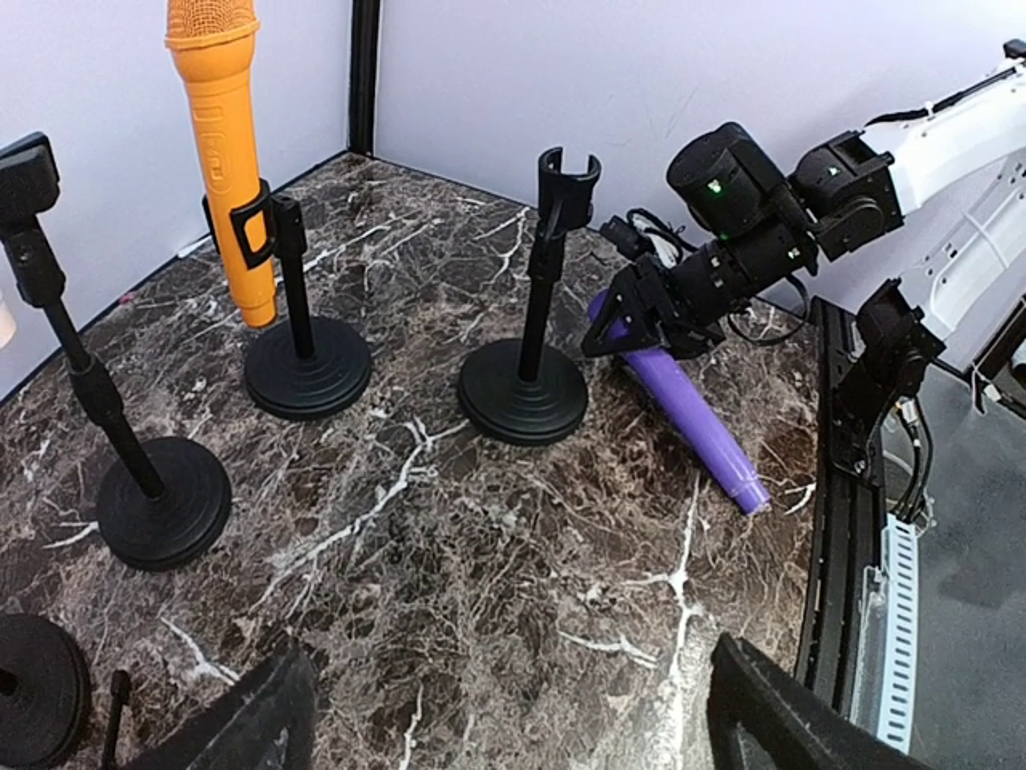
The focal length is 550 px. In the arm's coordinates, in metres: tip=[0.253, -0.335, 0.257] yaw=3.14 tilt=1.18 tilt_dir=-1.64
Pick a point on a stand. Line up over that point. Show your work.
Stand: pixel (521, 392)
Where the gripper would land: (447, 767)
Gap right in the image ~ 0.047 m
Gap up in the image ~ 0.281 m
Image right, in the arm's axes = (cos(yaw), sin(yaw)) = (cos(3.14), sin(3.14)) = (-1.000, 0.002)
Image up, in the arm's axes = (-sin(yaw), cos(yaw)) = (-0.002, -1.000)
Move = gap right * image right + gap up * image up = 0.047 * (-1.000, 0.002) + 0.281 * (-0.002, -1.000) = (-0.048, -0.281) m
Target = tip + move = (0.253, -0.335) + (-0.048, -0.281) = (0.205, -0.616) m
Length of the move = sqrt((-0.048)**2 + (-0.281)**2) = 0.285 m
Lined up before the move (within 0.02 m)? 0.285 >= 0.02, so no
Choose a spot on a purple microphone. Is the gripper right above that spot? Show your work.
Purple microphone: pixel (653, 364)
Where the gripper would land: (447, 767)
Gap right in the image ~ 0.158 m
Gap up in the image ~ 0.303 m
Image right, in the arm's axes = (cos(yaw), sin(yaw)) = (cos(3.14), sin(3.14)) = (-1.000, 0.002)
Image up, in the arm's axes = (-sin(yaw), cos(yaw)) = (-0.002, -1.000)
Move = gap right * image right + gap up * image up = 0.158 * (-1.000, 0.002) + 0.303 * (-0.002, -1.000) = (-0.159, -0.303) m
Target = tip + move = (0.253, -0.335) + (-0.159, -0.303) = (0.094, -0.638) m
Length of the move = sqrt((-0.159)**2 + (-0.303)**2) = 0.342 m
Lined up (within 0.02 m)? 0.342 >= 0.02, so no
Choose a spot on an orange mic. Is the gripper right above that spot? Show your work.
Orange mic: pixel (212, 32)
Where the gripper would land: (447, 767)
Gap right in the image ~ -0.145 m
Gap up in the image ~ 0.233 m
Image right, in the arm's axes = (cos(yaw), sin(yaw)) = (cos(3.14), sin(3.14)) = (-1.000, 0.002)
Image up, in the arm's axes = (-sin(yaw), cos(yaw)) = (-0.002, -1.000)
Move = gap right * image right + gap up * image up = -0.145 * (-1.000, 0.002) + 0.233 * (-0.002, -1.000) = (0.145, -0.233) m
Target = tip + move = (0.253, -0.335) + (0.145, -0.233) = (0.398, -0.568) m
Length of the move = sqrt(0.145**2 + (-0.233)**2) = 0.274 m
Lined up (within 0.02 m)? 0.274 >= 0.02, so no
